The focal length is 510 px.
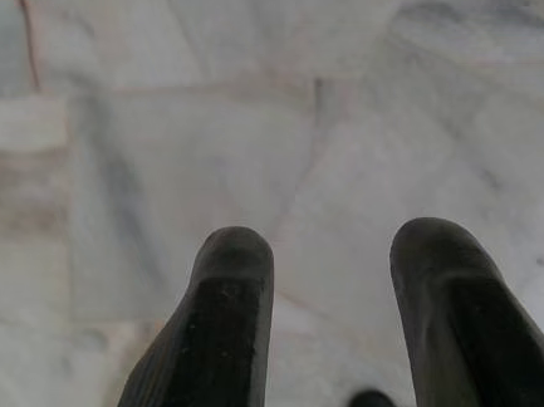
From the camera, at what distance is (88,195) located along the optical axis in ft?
2.31

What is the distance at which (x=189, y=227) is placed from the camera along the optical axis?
2.235ft

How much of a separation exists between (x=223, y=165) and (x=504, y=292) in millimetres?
632

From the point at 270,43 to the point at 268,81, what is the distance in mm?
56

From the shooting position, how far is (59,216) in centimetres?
70.5

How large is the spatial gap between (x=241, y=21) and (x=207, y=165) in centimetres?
21.2

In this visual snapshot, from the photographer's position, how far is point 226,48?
2.374 feet

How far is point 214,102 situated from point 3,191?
0.32m

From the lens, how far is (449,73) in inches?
26.93

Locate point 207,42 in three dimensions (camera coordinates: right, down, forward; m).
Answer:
(-0.090, -0.227, 0.729)

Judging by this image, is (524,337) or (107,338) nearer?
(524,337)

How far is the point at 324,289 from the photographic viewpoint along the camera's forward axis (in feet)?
2.11

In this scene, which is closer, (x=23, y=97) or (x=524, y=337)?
(x=524, y=337)

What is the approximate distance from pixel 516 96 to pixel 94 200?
58.7 cm

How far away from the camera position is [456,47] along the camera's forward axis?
691 millimetres

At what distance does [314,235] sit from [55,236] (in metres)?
0.35

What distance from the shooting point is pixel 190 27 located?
736 mm

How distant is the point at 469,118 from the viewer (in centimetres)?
66.8

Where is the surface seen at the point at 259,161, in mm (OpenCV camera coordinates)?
(-16, -57, 687)

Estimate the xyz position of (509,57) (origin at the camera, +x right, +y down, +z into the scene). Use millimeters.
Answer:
(323, -200, 681)

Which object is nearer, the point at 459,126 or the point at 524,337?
the point at 524,337
